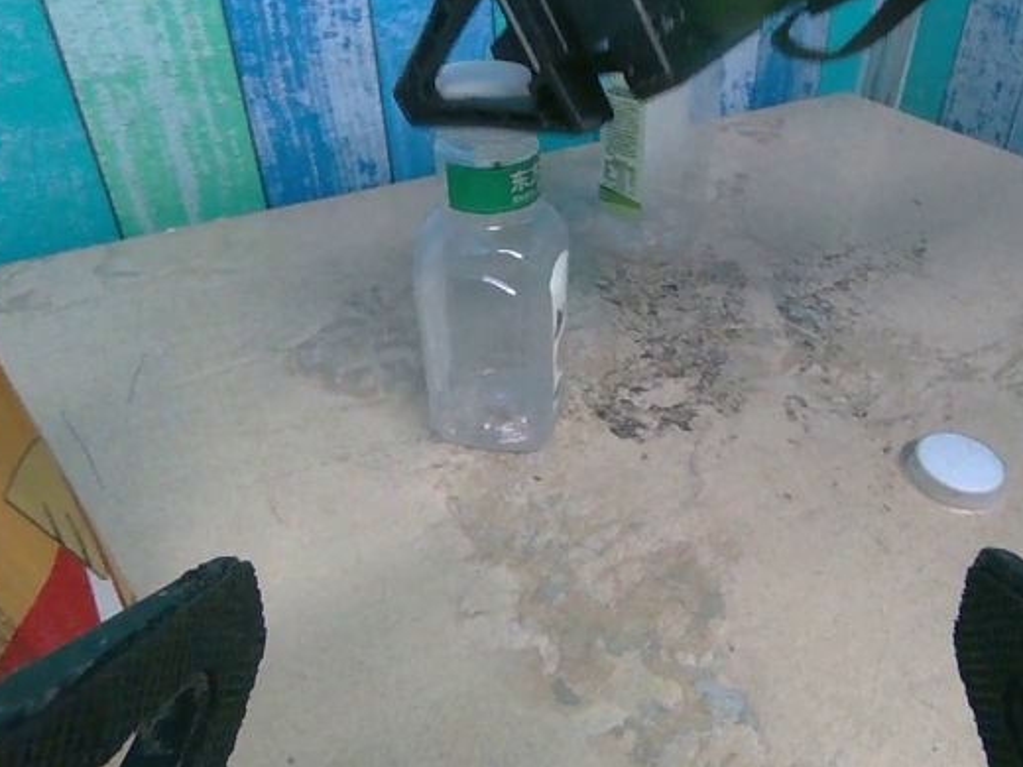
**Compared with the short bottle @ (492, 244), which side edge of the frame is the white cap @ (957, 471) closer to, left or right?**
right

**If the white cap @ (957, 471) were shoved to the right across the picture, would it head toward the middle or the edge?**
the edge

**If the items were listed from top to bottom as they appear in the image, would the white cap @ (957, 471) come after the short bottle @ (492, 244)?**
yes

